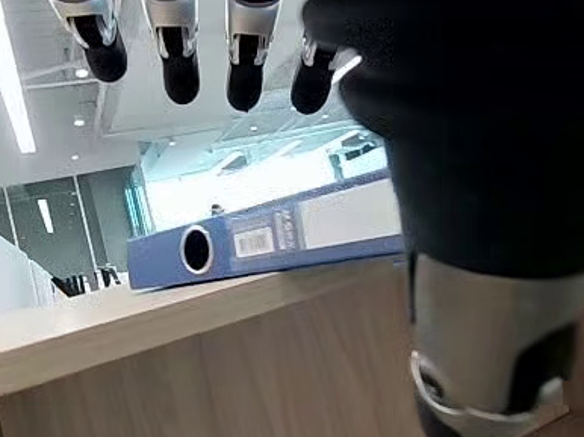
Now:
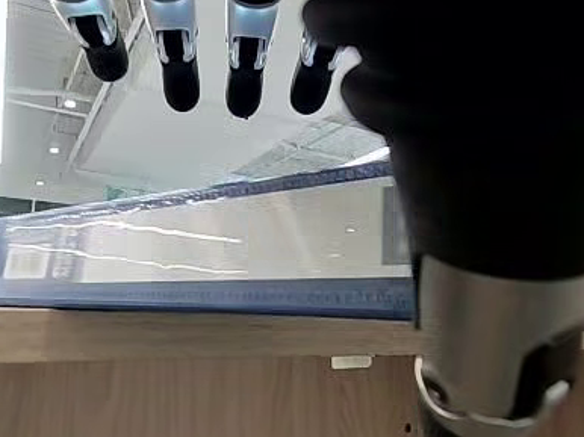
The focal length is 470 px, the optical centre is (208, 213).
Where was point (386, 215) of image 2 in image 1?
hidden
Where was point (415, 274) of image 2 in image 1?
on the gripper
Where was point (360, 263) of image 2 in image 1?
hidden
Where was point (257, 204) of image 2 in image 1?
hidden
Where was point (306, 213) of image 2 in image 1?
hidden
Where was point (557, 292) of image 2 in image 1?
on the gripper
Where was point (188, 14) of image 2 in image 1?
on the gripper
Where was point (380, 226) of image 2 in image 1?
hidden
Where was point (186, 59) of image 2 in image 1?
on the gripper
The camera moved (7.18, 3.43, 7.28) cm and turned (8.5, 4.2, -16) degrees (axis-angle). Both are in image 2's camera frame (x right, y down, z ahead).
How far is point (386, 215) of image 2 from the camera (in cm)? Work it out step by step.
Match in image 1: hidden, so can't triangulate
Depth: about 11.9 cm
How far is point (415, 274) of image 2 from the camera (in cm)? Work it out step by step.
Match in image 1: it moves with the camera, so can't triangulate
Depth: about 7.9 cm
